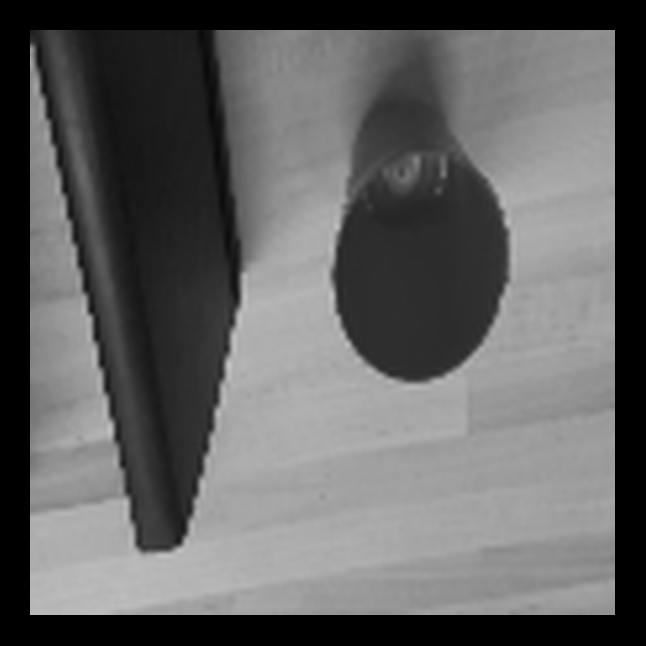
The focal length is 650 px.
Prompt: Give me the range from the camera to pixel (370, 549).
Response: 17.7 inches

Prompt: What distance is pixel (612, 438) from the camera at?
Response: 16.3 inches

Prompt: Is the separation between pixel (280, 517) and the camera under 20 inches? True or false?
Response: true

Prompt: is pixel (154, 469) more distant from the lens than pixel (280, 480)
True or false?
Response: false

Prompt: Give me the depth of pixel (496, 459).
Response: 16.6 inches

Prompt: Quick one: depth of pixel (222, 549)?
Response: 17.7 inches

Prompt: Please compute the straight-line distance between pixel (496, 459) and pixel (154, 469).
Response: 10.0 inches

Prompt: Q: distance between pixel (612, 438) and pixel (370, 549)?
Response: 6.5 inches

